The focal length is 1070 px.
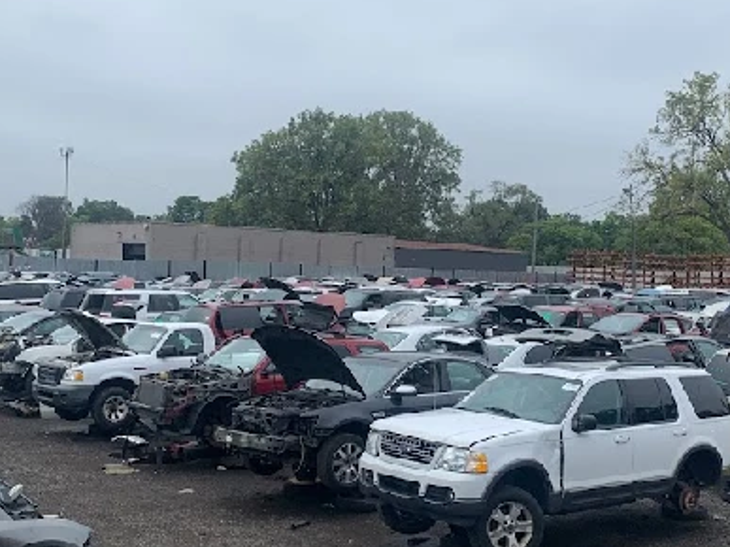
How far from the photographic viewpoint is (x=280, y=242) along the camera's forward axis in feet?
243

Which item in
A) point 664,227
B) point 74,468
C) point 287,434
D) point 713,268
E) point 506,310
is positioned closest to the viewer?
point 287,434

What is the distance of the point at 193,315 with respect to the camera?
20.8 meters

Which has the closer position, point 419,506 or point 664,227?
point 419,506

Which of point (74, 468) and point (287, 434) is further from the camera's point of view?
point (74, 468)

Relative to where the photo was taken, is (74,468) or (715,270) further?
(715,270)

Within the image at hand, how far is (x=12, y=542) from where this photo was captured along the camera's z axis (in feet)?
20.9

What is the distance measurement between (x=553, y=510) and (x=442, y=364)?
3.31m

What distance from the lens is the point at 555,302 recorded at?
29.9 meters

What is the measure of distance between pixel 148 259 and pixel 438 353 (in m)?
55.4

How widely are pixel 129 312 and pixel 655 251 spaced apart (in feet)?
190

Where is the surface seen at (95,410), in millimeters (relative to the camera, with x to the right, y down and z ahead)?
(-3986, 2034, 16110)

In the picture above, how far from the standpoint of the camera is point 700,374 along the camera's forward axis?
36.4 feet

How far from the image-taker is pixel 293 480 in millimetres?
11564

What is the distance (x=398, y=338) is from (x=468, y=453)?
10017 mm

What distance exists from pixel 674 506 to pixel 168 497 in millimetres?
5514

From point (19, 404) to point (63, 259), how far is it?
1793 inches

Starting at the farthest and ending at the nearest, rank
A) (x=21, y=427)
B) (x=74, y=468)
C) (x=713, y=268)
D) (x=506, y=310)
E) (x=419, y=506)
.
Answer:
1. (x=713, y=268)
2. (x=506, y=310)
3. (x=21, y=427)
4. (x=74, y=468)
5. (x=419, y=506)

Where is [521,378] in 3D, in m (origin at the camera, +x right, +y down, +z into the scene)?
(1.56, 1.04, 10.50)

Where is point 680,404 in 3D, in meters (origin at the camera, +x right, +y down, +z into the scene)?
(3.20, 1.34, 10.64)

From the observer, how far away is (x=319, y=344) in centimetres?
1150

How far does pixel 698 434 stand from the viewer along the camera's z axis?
10703 mm

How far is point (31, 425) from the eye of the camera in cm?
1712
